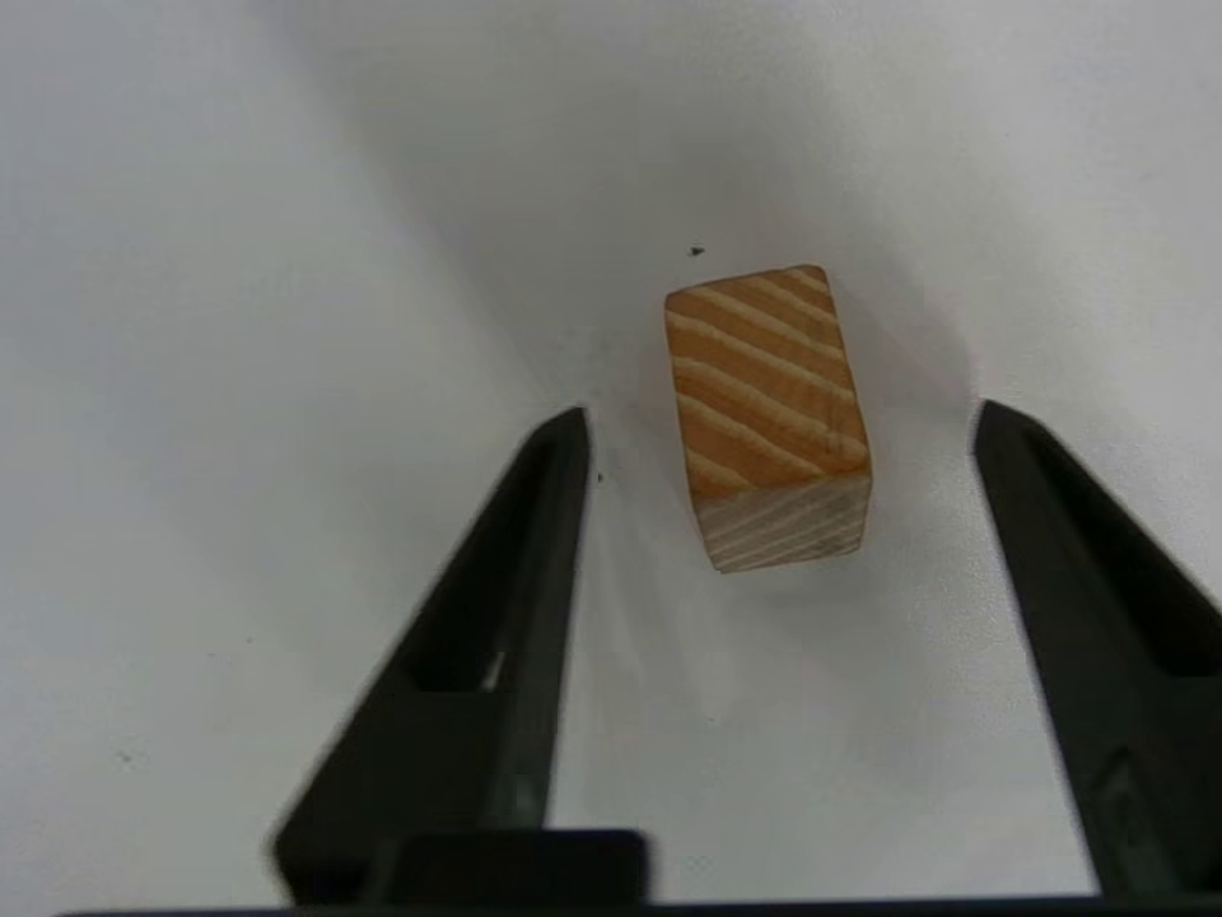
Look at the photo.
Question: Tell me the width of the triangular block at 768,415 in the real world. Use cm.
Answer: Around 2.5 centimeters, I'd say.

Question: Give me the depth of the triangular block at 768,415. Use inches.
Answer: 4.5 inches or so.

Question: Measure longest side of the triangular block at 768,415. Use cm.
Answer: Around 4.7 centimeters long.

